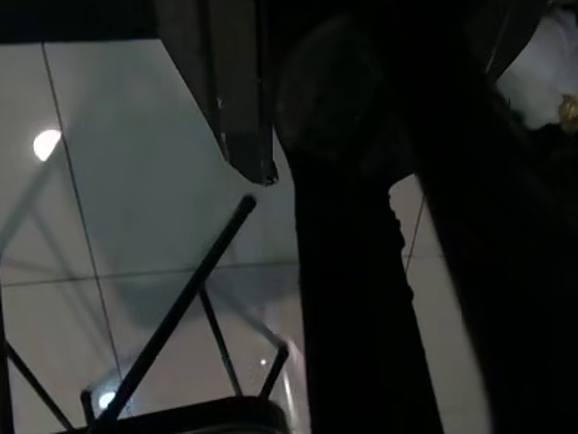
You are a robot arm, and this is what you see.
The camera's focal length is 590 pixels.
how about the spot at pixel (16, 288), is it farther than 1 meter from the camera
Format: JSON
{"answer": false}
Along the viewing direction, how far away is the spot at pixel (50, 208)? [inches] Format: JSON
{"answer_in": 31.0}
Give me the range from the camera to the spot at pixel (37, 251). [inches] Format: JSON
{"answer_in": 32.1}
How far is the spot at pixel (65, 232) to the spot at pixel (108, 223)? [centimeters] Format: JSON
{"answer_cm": 6.1}
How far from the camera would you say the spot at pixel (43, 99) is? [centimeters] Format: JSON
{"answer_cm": 70.9}
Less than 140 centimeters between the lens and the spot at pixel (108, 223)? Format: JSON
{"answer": true}
